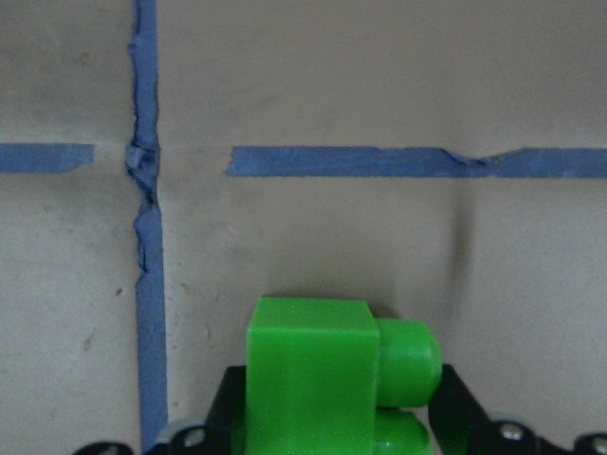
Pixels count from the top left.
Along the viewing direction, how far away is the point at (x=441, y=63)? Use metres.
Approximately 0.146 m.
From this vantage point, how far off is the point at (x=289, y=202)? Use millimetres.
152 mm or so.
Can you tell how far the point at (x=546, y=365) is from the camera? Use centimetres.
That's 15.8 cm.
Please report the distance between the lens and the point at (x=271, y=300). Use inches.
Close to 6.0 in.
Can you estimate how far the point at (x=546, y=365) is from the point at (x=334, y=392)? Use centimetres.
Estimated: 8.5 cm.
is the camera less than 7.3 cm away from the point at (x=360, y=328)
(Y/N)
N
